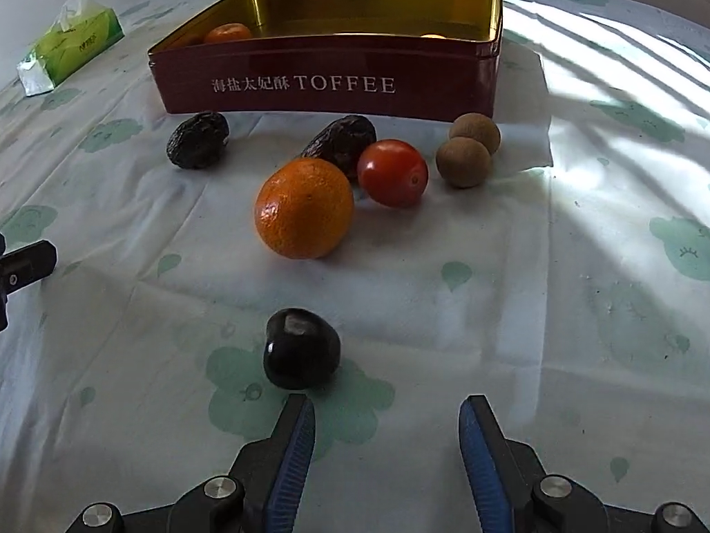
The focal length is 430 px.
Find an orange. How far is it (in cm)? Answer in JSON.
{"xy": [305, 207], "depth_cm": 14.9}
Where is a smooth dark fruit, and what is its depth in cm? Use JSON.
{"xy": [302, 357], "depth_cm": 13.0}
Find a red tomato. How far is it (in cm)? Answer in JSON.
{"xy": [394, 172], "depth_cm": 17.0}
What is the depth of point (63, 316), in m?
0.164
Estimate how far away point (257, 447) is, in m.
0.091
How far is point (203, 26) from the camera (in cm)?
27.8
